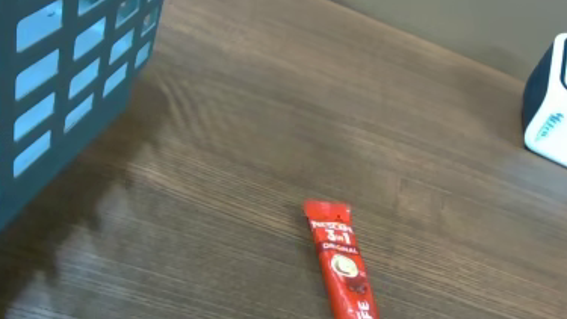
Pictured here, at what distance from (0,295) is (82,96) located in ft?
0.33

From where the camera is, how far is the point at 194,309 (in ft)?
0.84

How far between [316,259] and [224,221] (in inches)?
2.41

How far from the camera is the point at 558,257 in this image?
362mm

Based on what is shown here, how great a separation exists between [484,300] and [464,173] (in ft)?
0.44

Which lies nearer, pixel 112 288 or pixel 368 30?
pixel 112 288

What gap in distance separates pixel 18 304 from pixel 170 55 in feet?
0.80

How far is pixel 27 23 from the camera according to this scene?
20.4cm

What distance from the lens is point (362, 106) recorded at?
44.8 cm

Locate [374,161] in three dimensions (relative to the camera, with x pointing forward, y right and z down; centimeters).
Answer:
(39.2, 7.4, 0.1)

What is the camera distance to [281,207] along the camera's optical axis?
12.86 inches

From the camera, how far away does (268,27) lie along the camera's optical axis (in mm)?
508

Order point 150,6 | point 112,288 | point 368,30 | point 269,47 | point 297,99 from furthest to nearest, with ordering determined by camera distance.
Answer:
point 368,30, point 269,47, point 297,99, point 150,6, point 112,288

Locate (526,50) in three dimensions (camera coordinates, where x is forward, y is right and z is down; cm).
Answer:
(58.0, 29.9, -13.5)

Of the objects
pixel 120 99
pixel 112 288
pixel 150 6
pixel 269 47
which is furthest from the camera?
pixel 269 47

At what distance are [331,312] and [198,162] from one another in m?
0.14

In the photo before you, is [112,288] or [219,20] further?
[219,20]

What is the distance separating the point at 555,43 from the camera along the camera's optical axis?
493mm

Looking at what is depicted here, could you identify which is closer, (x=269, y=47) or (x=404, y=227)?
(x=404, y=227)

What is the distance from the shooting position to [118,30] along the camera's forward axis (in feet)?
0.88

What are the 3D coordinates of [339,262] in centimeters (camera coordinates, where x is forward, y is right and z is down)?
(28.8, 3.4, 6.1)

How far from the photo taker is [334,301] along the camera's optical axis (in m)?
0.27

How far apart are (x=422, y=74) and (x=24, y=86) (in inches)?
16.14
